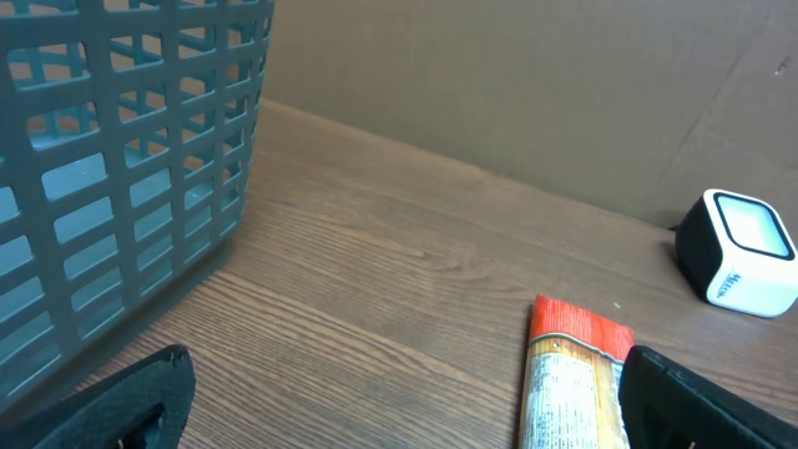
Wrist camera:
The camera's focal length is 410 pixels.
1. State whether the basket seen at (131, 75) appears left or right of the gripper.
Left
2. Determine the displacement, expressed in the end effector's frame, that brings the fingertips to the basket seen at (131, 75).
Left 11.5 cm, up 5.4 cm, forward 11.2 cm
